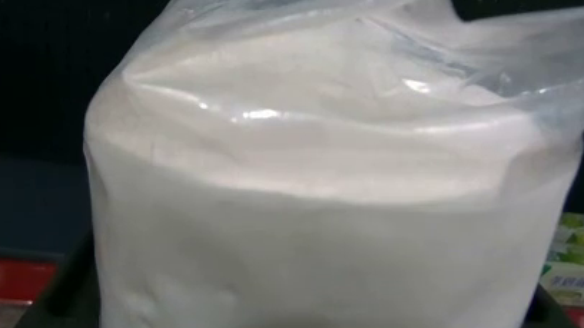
Estimate how far from the lens the spot at pixel column 32, row 112 is.
(1) 26 centimetres (2) 48 centimetres

(2) 48 centimetres

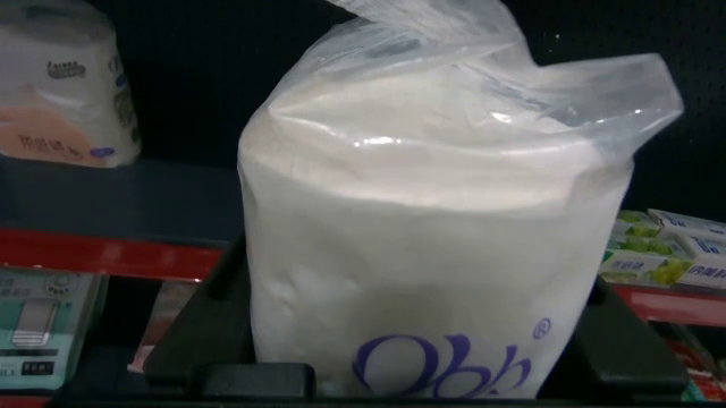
Estimate how far from the lens the spot at pixel column 90, row 22 is.
(1) 11 centimetres (2) 6 centimetres (3) 20 centimetres (4) 37 centimetres

(4) 37 centimetres

